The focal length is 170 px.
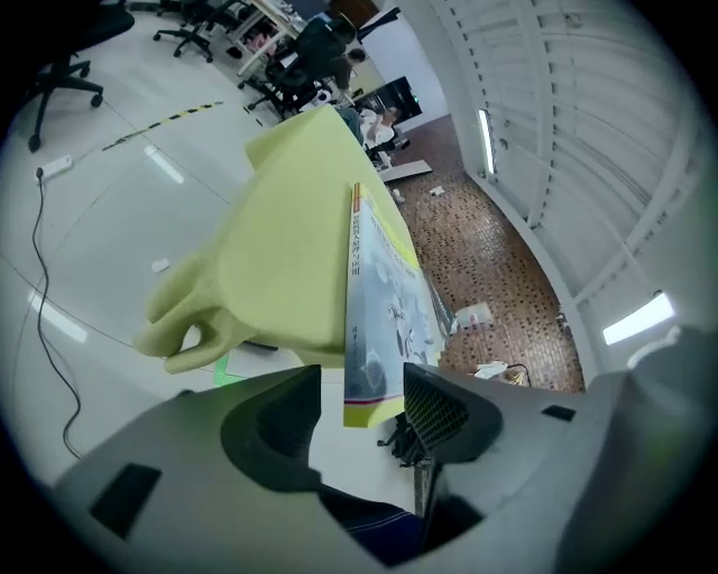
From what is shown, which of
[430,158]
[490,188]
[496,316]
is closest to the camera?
[496,316]

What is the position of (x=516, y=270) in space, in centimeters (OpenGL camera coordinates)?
(248.7, 23.5, -217.3)

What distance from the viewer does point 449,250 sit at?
9.635ft

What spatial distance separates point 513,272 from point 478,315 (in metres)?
1.006

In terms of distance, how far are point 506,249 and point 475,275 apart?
0.788 metres

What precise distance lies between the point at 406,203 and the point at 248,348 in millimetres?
4442

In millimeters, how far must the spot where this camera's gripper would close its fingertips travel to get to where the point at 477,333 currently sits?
2698

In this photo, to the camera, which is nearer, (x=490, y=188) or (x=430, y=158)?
(x=490, y=188)

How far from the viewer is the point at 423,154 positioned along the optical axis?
4.663m

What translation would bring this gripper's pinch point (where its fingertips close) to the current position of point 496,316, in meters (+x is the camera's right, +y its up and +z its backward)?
(1.956, -0.409, -1.976)

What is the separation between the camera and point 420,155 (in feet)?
15.530

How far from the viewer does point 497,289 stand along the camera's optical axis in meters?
2.230

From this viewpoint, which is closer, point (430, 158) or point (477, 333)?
point (477, 333)

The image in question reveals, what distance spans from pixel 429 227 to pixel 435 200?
0.895 m

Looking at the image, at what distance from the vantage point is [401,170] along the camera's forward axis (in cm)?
444.0

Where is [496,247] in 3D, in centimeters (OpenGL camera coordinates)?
(236.3, 67.3, -249.8)

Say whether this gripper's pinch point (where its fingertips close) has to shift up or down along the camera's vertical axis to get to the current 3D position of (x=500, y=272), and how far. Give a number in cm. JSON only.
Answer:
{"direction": "up", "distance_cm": 25.3}

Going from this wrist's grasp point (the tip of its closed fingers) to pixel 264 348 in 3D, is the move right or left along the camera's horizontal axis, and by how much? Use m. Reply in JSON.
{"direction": "left", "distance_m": 0.486}

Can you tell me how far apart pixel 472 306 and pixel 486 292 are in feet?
1.335

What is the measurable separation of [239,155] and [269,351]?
1.313 metres

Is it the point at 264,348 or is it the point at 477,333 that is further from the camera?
the point at 477,333

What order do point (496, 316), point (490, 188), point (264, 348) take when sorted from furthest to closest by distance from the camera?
point (490, 188) → point (496, 316) → point (264, 348)

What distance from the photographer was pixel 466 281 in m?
2.544

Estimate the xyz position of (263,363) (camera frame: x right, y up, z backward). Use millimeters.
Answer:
(-474, -377, -702)

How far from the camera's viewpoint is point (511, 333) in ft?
6.186

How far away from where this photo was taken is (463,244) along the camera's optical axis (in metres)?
2.836

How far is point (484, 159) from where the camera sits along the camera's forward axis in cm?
281.9
